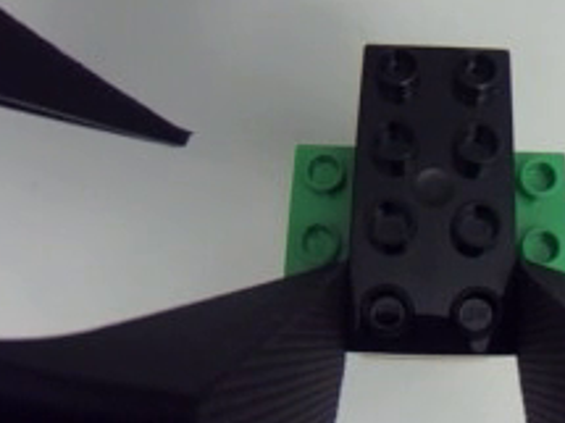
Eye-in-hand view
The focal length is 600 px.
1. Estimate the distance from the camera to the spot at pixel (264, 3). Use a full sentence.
The spot at pixel (264, 3) lies at roughly 10.5 in from the camera.
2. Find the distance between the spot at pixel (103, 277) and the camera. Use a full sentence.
Along the camera's viewing axis, the spot at pixel (103, 277) is 9.6 in out.
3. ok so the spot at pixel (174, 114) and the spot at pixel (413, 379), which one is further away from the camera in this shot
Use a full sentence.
Between the spot at pixel (413, 379) and the spot at pixel (174, 114), the one that lies farther from the camera is the spot at pixel (174, 114).
